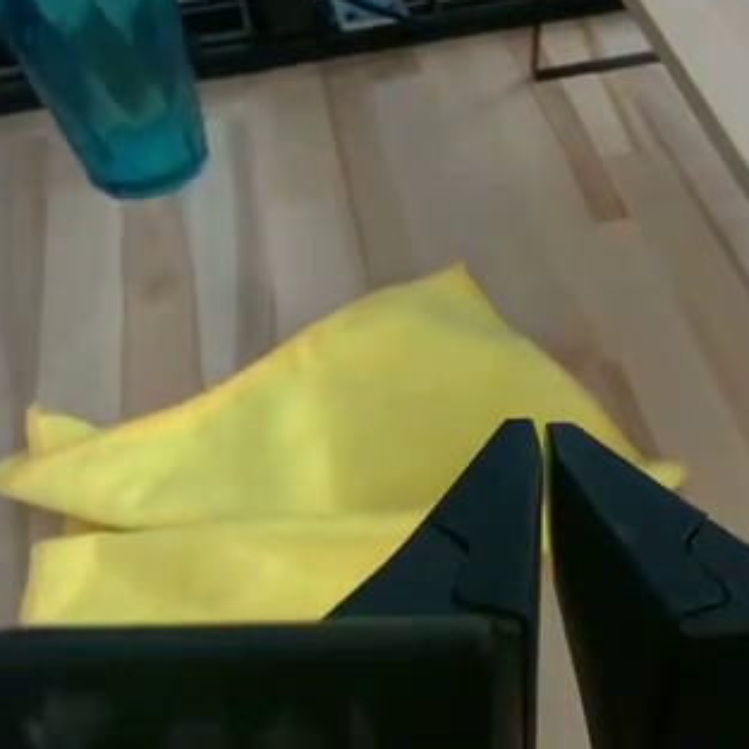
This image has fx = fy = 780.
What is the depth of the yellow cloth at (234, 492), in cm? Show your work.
Physical size ≈ 26.4 cm
Endpoints: (29, 562), (573, 378)
Apparent size = √((573 − 29)² + (562 − 378)²) = 574 px
Depth = focal length × physical size ÷ apparent size = 780 × 26.4 ÷ 574 = 35.9 cm
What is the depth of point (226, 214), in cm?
48.4
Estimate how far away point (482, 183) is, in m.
0.502
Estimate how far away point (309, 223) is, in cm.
48.0
